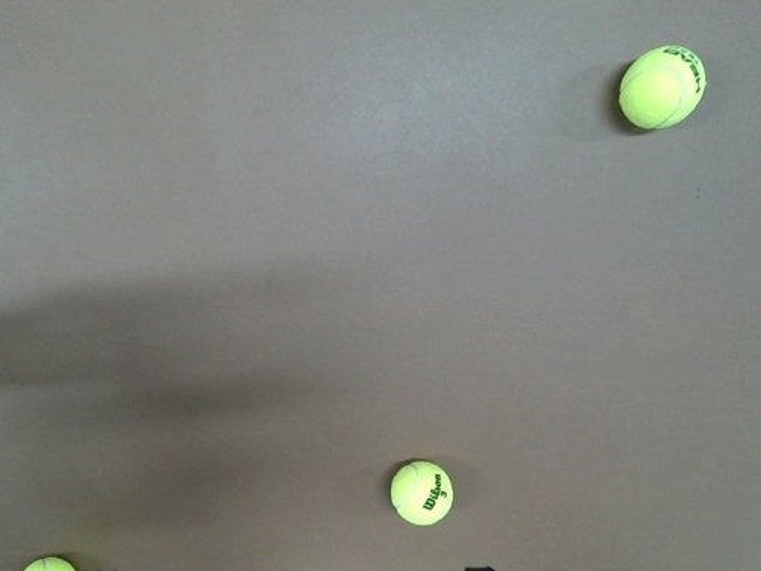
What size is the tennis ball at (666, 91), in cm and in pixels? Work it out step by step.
Actual size ≈ 6.7 cm
Opposite edges: (636, 61), (689, 114)
Size in the image = √((689 - 636)² + (114 - 61)²) = 75 px
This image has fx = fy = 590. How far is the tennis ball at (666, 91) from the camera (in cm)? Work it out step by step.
Depth = focal length × actual size / size in the image = 590 × 6.7 / 75 = 52.7 cm
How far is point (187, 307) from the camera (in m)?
0.632
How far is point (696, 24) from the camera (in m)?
0.535
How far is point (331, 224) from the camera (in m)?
0.600
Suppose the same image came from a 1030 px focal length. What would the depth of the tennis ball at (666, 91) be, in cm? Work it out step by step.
Depth = focal length × actual size / size in the image = 1030 × 6.7 / 75 = 92.0 cm
